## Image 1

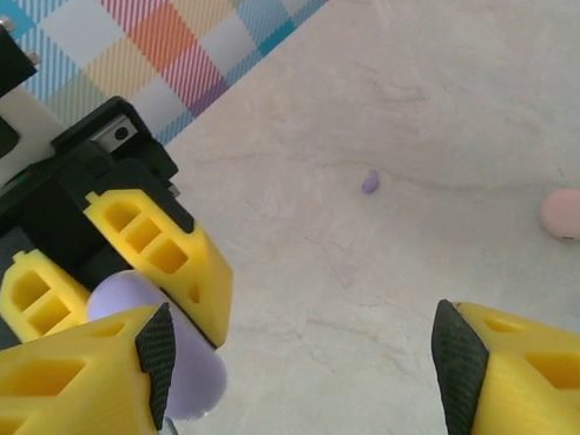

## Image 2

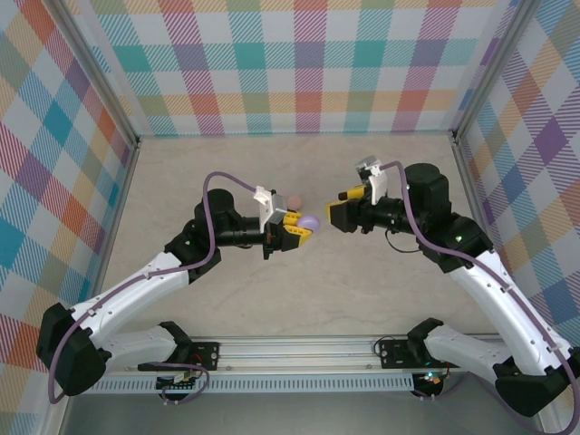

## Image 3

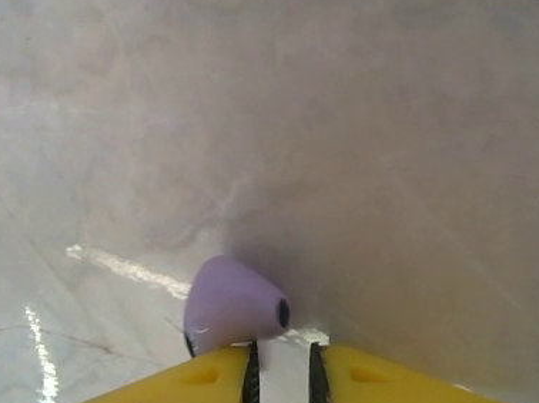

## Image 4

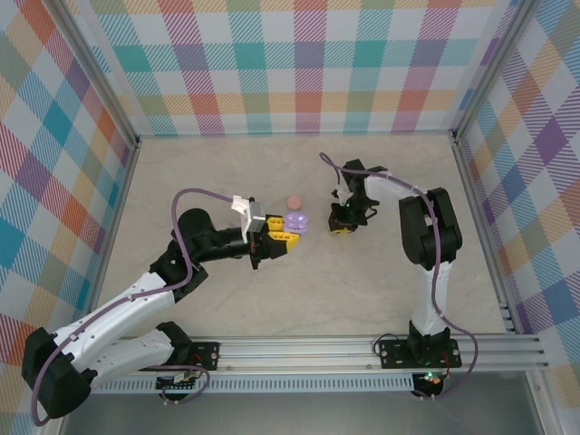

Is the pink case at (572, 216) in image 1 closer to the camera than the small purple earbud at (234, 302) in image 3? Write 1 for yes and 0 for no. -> 0
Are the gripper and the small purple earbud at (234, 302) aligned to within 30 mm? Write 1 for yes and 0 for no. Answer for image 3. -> 1
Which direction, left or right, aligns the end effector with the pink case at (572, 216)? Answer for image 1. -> Right
